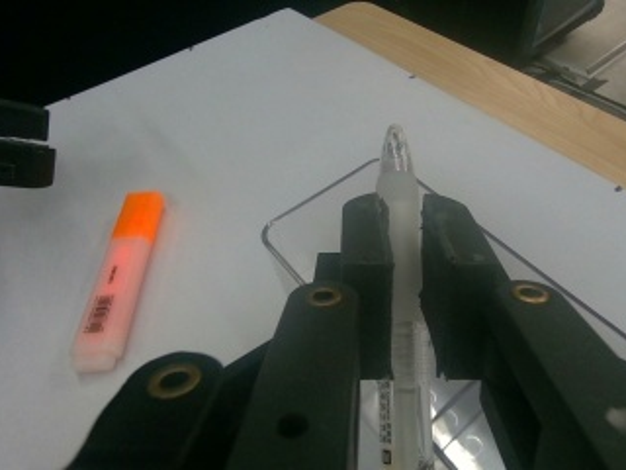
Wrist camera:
(1) How wide is the orange highlighter located at <110, 306>, for grasping purposes? In meters, please. Leave out the unit.
Solution: 0.024
